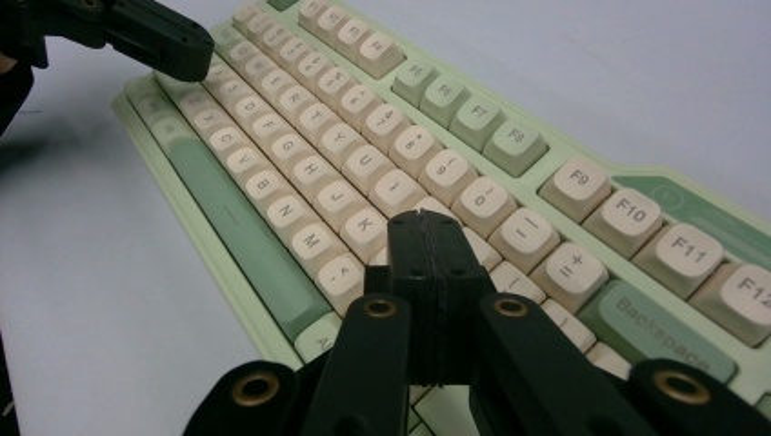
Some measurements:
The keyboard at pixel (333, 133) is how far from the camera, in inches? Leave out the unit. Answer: 6.9
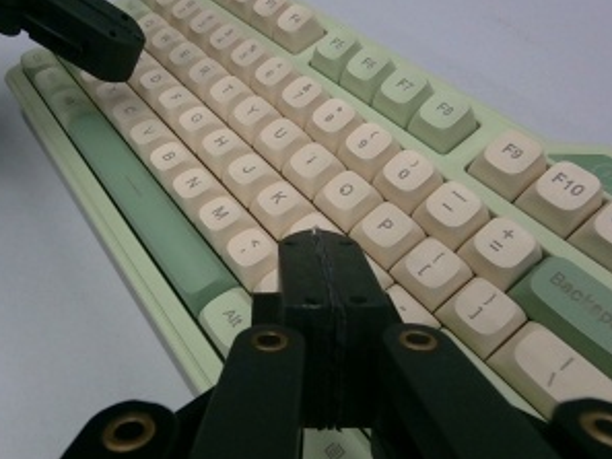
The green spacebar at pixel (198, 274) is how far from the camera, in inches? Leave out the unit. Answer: 5.8
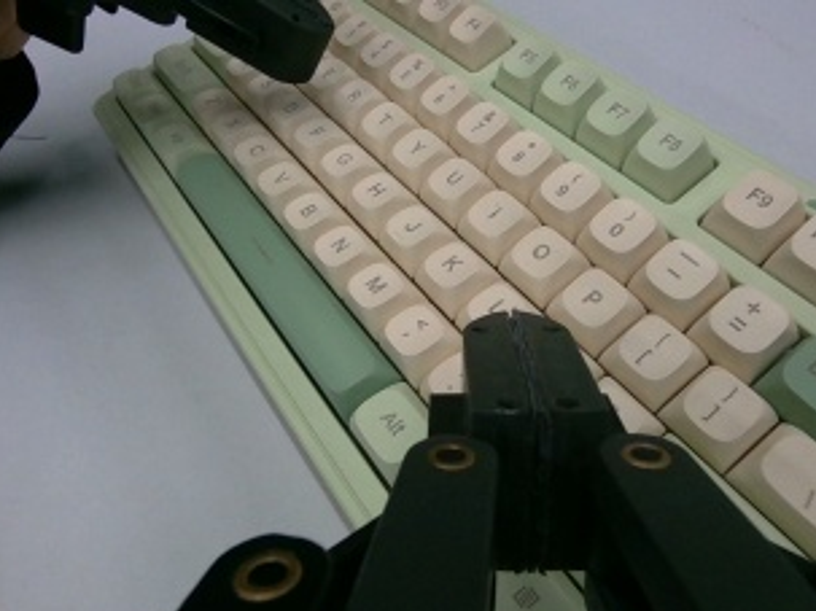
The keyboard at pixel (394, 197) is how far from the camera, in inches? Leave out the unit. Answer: 6.8
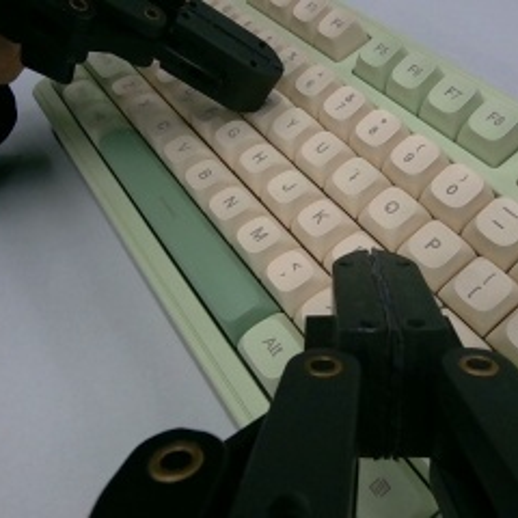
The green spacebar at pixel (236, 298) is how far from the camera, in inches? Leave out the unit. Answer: 5.8
